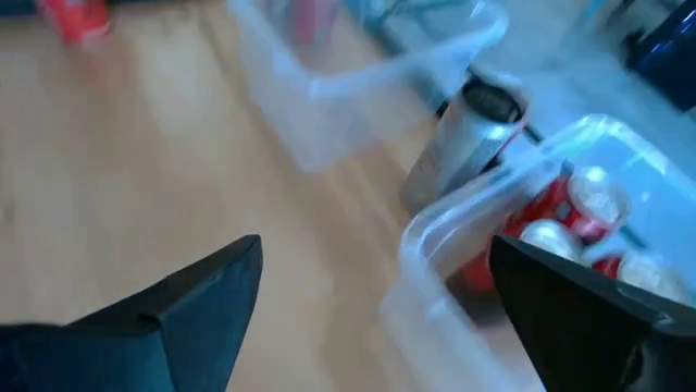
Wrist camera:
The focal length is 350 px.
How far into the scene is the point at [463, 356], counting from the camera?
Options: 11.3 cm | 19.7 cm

19.7 cm

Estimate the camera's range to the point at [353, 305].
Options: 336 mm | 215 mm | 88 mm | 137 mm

336 mm

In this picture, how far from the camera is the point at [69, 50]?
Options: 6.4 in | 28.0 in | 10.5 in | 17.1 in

17.1 in

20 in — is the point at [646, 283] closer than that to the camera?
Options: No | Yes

Yes

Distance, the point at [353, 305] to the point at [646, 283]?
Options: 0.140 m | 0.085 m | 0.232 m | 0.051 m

0.232 m

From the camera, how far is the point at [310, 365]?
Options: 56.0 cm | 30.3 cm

30.3 cm

